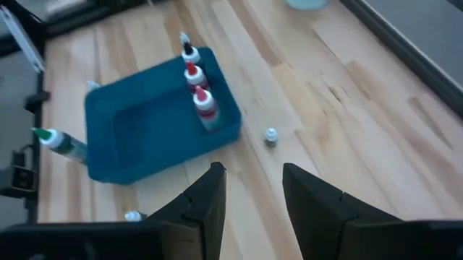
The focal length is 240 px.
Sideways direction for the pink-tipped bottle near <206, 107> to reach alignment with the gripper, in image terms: right.
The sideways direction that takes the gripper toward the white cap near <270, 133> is right.
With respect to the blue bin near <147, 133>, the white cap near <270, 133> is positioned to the right in the frame.
